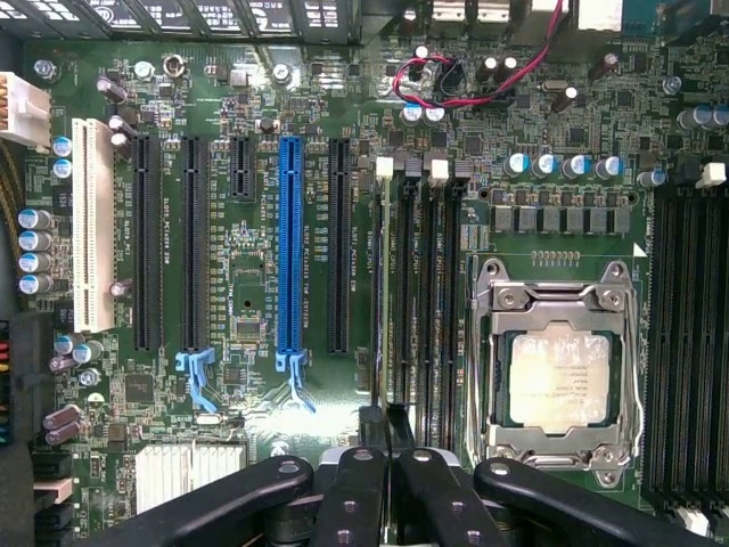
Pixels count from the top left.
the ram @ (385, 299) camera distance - 19 centimetres
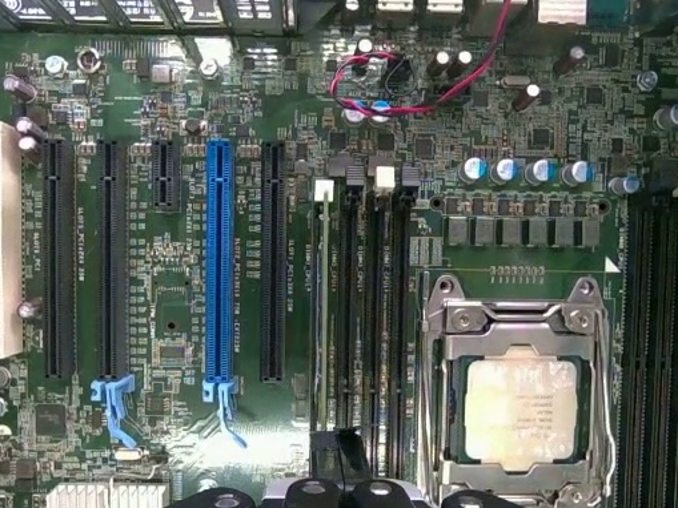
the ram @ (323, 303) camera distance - 20 centimetres
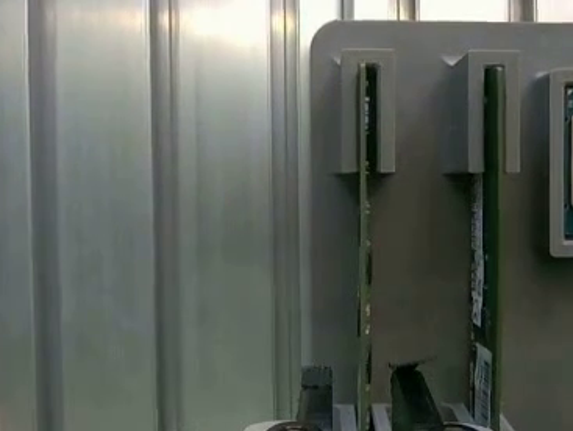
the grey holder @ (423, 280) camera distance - 20 centimetres
